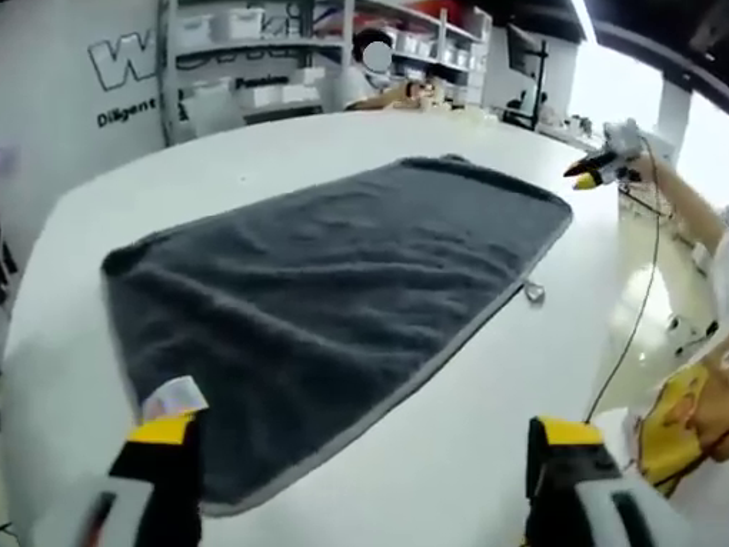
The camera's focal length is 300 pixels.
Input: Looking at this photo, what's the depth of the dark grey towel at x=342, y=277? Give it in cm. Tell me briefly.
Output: It's about 27.1 centimeters away.
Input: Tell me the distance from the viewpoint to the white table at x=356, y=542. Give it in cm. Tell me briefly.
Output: The camera is 11.3 centimeters from the white table at x=356, y=542.
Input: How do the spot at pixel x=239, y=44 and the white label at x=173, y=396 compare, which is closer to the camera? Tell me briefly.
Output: I'd say the white label at x=173, y=396.
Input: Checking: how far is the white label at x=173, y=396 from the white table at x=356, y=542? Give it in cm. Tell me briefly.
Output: Roughly 14.7 centimeters.
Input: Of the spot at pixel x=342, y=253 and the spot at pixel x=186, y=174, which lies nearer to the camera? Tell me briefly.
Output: That would be the spot at pixel x=342, y=253.
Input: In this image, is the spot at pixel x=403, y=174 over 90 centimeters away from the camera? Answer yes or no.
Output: no
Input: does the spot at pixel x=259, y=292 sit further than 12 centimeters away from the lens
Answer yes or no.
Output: yes
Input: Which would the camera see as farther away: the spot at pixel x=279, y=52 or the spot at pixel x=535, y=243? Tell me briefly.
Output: Farther: the spot at pixel x=279, y=52
